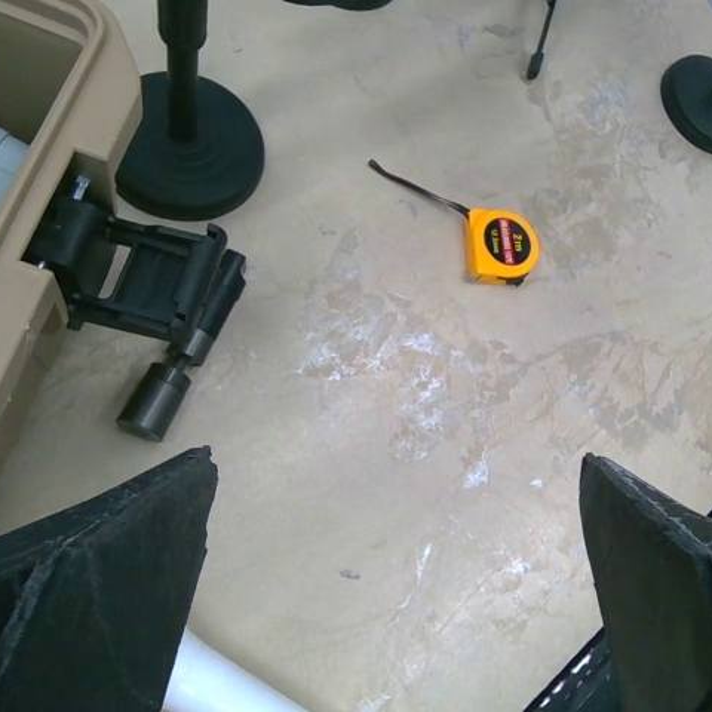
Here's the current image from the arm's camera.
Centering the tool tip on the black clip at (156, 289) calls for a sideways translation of 10.9 cm left.
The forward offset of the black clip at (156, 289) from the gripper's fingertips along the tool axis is 12.3 cm.
